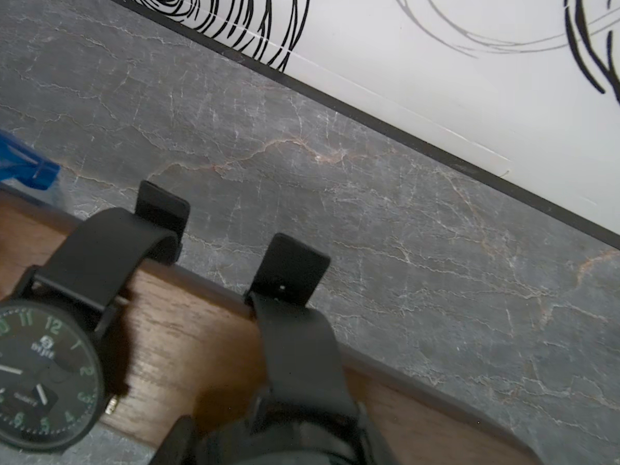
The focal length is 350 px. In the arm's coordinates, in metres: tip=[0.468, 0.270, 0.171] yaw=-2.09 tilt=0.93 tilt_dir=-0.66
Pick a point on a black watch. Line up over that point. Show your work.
Black watch: pixel (35, 381)
Spot straight below the gripper: (274, 432)
Offset right in the picture ≈ -0.064 m
Offset up in the picture ≈ 0.011 m
Picture right, in the arm's axes = (cos(yaw), sin(yaw)) = (cos(-2.09), sin(-2.09)) = (-0.496, -0.868)
Picture up, in the arm's axes = (-sin(yaw), cos(yaw)) = (0.868, -0.496)
Move = offset right * picture right + offset up * picture up = -0.064 * (-0.496, -0.868) + 0.011 * (0.868, -0.496) = (0.041, 0.050) m
New position = tip + move = (0.468, 0.270) + (0.041, 0.050) = (0.509, 0.320) m
Length of the move = sqrt(0.041^2 + 0.050^2) = 0.065 m
Lined up already (within 0.02 m)? 0.065 >= 0.02, so no
